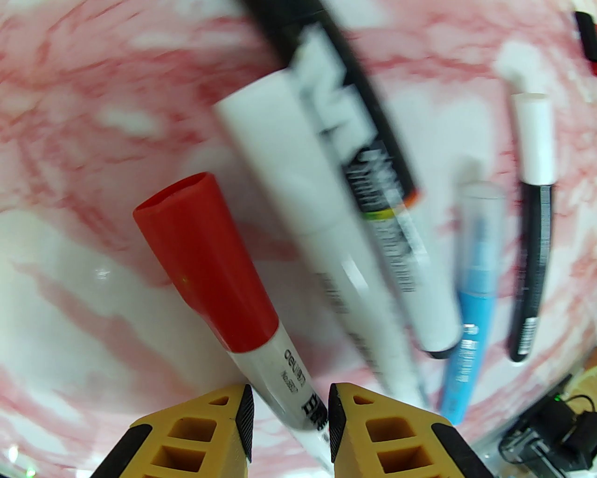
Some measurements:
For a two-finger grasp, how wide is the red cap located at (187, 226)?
1.6 cm.
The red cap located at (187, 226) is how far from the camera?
5.4 cm.
